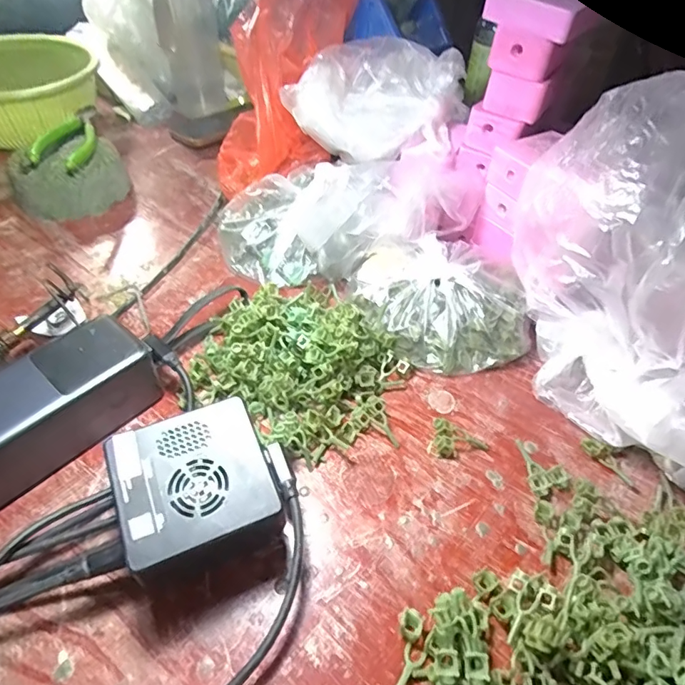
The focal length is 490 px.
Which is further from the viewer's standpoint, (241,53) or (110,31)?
(110,31)

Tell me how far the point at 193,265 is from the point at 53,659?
12.31 inches

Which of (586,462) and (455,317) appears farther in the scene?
(455,317)

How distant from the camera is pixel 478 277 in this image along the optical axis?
377mm

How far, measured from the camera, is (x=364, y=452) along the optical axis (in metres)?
0.32

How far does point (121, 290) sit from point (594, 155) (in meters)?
0.37

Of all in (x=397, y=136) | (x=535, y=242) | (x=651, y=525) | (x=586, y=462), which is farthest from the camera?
(x=397, y=136)

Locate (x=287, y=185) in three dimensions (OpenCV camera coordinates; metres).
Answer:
(-0.049, -0.140, 0.435)

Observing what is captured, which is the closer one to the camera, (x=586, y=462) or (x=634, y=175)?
(x=634, y=175)

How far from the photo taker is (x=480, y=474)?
0.31m

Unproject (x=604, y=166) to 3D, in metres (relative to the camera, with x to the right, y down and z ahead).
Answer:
(0.149, -0.100, 0.277)

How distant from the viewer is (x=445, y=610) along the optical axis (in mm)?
235

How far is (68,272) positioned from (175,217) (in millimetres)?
120

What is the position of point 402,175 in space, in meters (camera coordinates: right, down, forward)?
(0.047, -0.130, 0.381)

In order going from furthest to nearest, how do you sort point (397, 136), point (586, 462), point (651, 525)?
point (397, 136) > point (586, 462) > point (651, 525)

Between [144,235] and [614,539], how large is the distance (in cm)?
46.3

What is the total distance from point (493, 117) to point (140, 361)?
0.34 metres

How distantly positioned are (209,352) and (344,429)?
11.5 cm

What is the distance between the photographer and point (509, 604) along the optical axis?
254 millimetres

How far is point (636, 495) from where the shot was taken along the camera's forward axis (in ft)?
1.00

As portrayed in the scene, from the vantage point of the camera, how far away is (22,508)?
0.29 m

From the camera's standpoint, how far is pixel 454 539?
284 millimetres

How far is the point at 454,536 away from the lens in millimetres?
285
